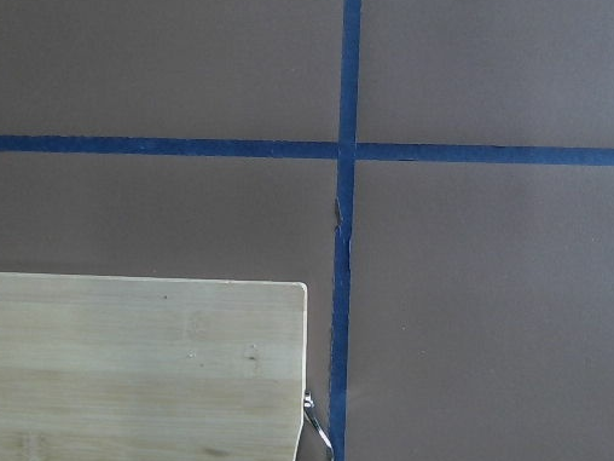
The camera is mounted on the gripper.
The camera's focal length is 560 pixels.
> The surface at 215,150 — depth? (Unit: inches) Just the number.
13.4
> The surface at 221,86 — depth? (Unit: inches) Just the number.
13.4
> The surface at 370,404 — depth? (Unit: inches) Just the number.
13.0
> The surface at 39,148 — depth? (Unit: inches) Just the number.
13.8
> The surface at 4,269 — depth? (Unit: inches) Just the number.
13.8
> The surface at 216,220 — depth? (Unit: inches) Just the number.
13.4
